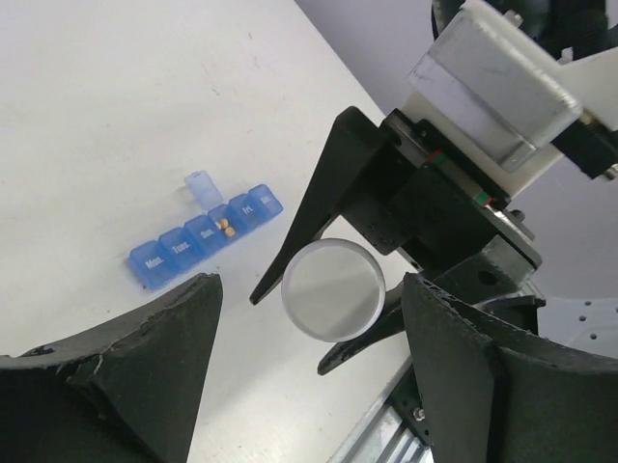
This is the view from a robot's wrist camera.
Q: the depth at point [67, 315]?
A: 30.1 centimeters.
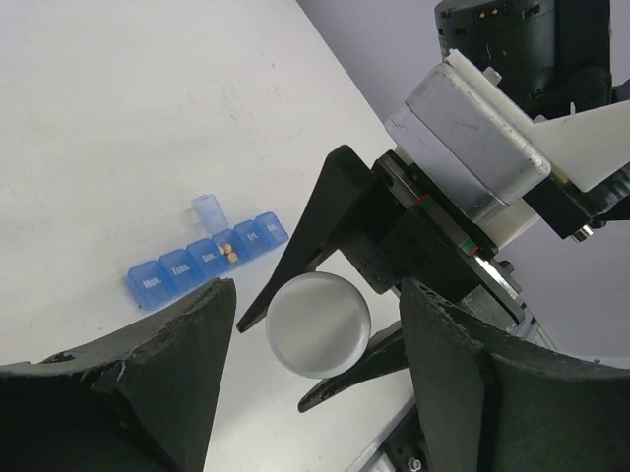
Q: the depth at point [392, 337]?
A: 18.0 centimeters.
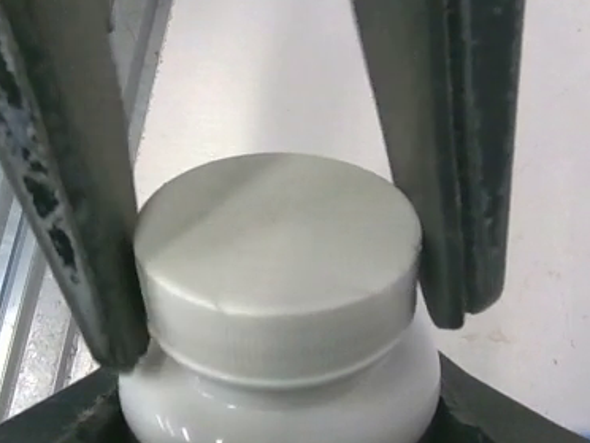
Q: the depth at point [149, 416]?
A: 8.6 centimeters.
